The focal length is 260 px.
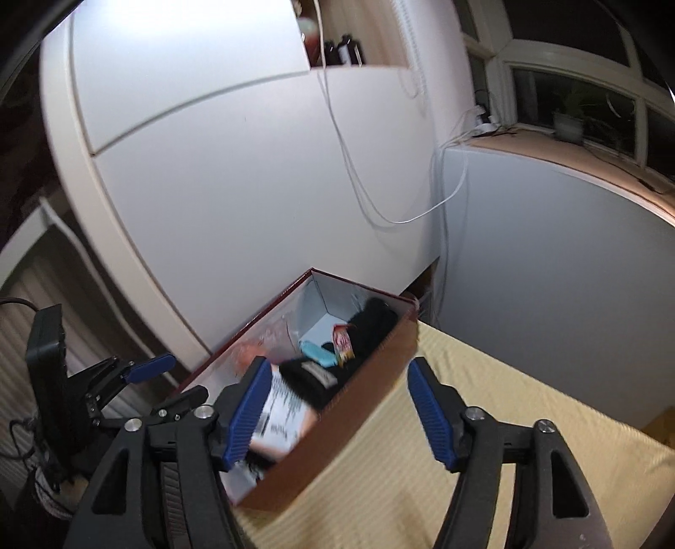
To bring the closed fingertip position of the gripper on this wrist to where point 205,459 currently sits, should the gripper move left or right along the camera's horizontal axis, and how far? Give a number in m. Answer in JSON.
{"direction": "left", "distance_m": 0.037}

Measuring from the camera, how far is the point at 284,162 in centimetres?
31.2

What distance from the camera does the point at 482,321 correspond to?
716 mm

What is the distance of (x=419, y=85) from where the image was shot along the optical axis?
405 mm

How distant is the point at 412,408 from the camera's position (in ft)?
0.982

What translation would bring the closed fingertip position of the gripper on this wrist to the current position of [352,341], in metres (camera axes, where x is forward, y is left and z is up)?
(0.199, -0.019, -0.027)

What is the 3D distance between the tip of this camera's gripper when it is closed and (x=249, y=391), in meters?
0.053

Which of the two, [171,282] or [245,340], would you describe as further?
[245,340]

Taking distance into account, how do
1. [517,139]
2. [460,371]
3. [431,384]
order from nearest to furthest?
[431,384] < [460,371] < [517,139]

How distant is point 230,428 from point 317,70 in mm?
414

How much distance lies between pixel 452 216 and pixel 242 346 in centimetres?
57.5

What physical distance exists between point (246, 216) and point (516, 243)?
0.574 meters

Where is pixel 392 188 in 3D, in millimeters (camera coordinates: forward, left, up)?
(474, -109, 201)

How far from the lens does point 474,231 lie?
1.908 feet

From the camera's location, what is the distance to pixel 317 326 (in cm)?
45.0

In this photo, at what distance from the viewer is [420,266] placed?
66.2cm

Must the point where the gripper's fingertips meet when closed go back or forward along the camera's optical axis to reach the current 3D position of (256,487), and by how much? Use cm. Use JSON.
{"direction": "forward", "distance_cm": 4.6}

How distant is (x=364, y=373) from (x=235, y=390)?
0.623ft

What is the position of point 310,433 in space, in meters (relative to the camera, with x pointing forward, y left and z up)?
(0.216, 0.025, -0.133)

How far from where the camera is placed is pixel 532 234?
17.89 inches

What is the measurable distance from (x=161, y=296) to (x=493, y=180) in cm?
64.8

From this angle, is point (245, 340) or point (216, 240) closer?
point (216, 240)

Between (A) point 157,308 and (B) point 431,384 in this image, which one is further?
(A) point 157,308

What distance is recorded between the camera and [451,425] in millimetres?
68

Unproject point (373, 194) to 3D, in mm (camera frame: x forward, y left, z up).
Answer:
(446, -66, 174)

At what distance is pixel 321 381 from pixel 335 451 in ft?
0.323

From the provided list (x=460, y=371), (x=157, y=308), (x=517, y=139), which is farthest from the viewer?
(x=517, y=139)
